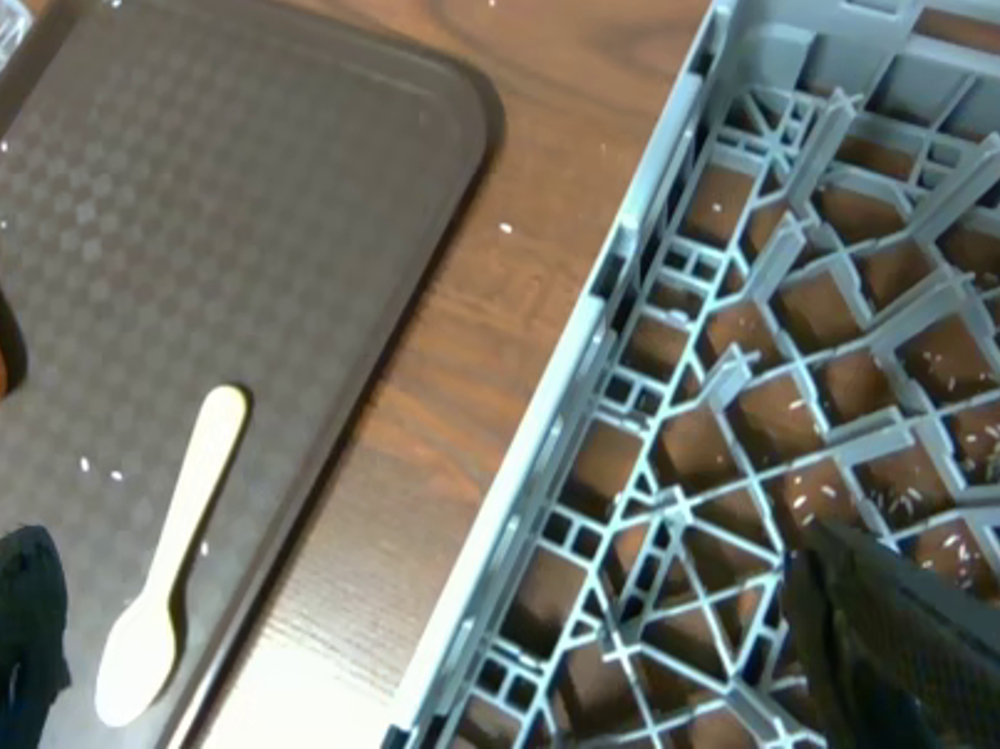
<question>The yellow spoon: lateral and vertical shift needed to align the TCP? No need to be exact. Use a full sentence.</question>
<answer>Relative to where the gripper currently aims, the yellow spoon lies 13 cm to the left and 23 cm down.</answer>
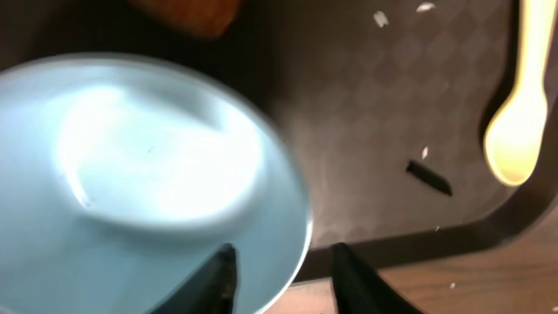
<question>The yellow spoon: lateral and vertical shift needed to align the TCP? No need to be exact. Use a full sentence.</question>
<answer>Relative to where the gripper currently aims, the yellow spoon lies 12 cm to the right and 2 cm up.</answer>
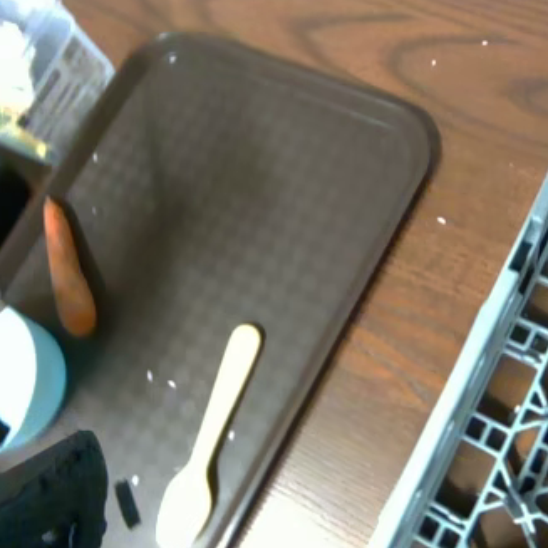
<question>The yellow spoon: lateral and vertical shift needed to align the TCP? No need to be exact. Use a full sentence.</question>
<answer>Relative to where the gripper currently aims, the yellow spoon lies 11 cm to the left and 22 cm down.</answer>
